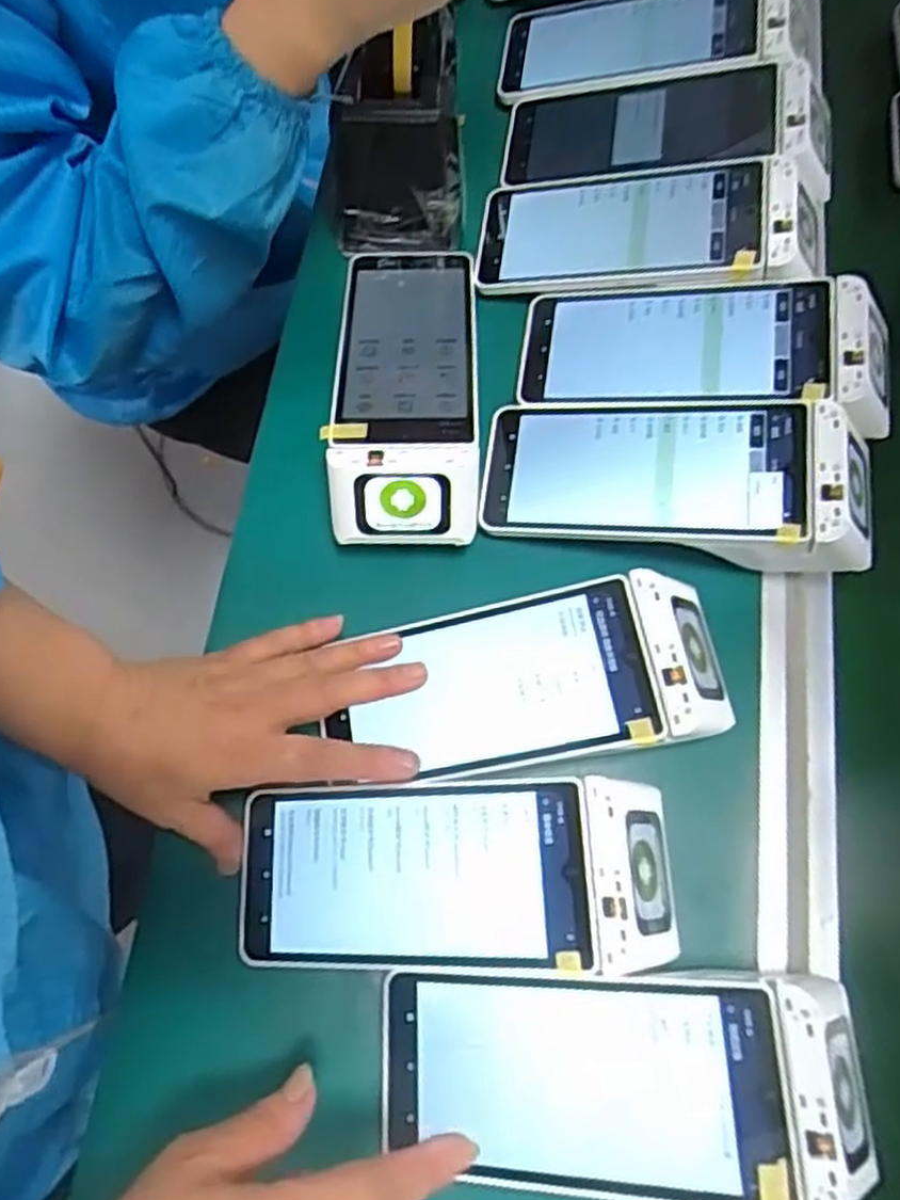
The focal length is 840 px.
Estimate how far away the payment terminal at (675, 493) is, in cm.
45.3
